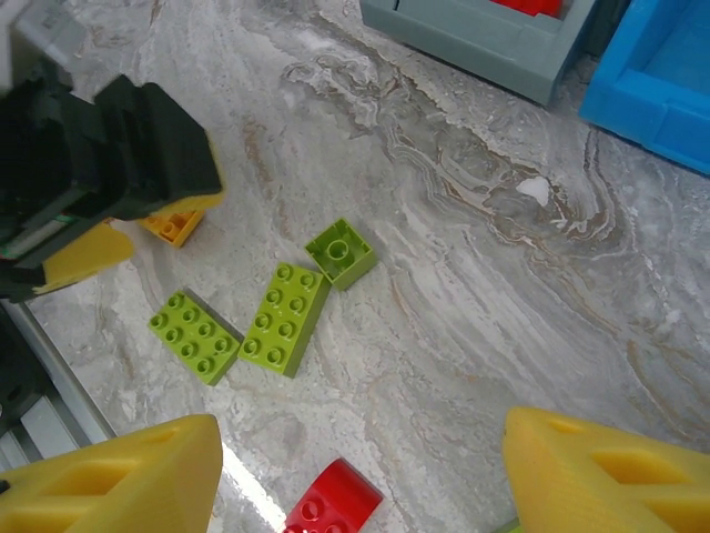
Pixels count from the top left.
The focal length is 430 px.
[request] what side of the green bricks at column 285, row 318 is the gripper on, horizontally speaking, in this image?
[a] right [b] left
[reply] [a]
[request] In the camera's frame, what displacement brings the green bricks at column 285, row 318 to where the red lego at column 334, row 505 is? Give left/right, up/down and forward/back.
[a] 31 mm right, 89 mm down and 42 mm back [b] 31 mm left, 89 mm up and 42 mm back [c] 31 mm right, 89 mm up and 42 mm back [d] 31 mm left, 89 mm down and 42 mm back
[reply] [a]
